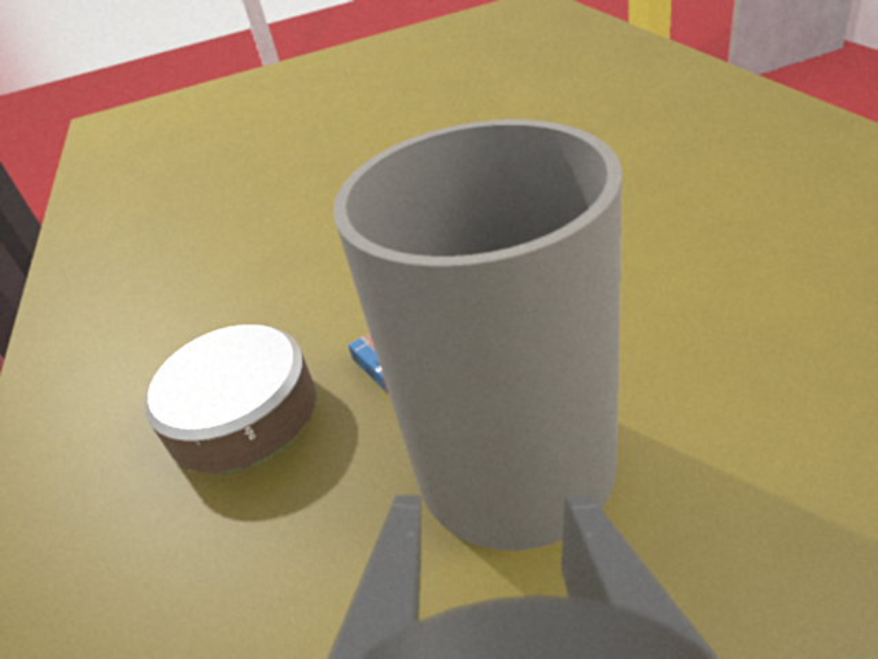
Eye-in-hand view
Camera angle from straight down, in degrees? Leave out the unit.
51

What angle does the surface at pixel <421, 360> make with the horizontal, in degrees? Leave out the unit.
90

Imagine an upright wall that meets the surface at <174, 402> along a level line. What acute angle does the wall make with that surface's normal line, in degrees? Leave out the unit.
0

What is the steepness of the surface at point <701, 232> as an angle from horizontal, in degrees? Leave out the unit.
0

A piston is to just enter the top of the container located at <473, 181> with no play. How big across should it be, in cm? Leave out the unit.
9

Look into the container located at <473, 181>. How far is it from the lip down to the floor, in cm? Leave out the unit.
14

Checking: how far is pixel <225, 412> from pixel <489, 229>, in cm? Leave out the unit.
16

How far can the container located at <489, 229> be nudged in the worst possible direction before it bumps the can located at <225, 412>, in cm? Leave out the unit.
7

